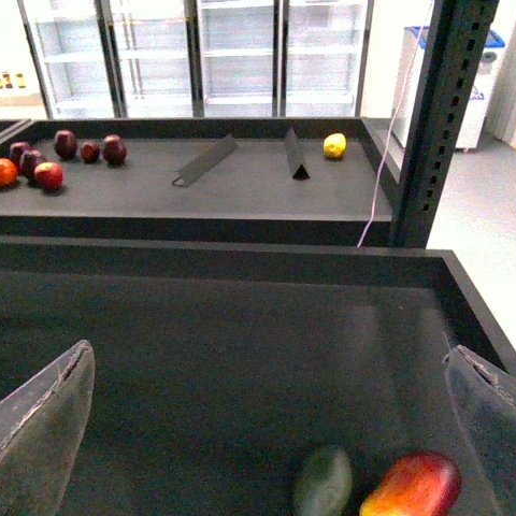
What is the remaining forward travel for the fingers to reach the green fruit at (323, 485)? 186 millimeters
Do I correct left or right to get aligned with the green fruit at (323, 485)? right
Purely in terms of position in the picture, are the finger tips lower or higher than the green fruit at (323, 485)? higher
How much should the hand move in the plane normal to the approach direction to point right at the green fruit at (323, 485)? right: 82 millimeters and down: 344 millimeters
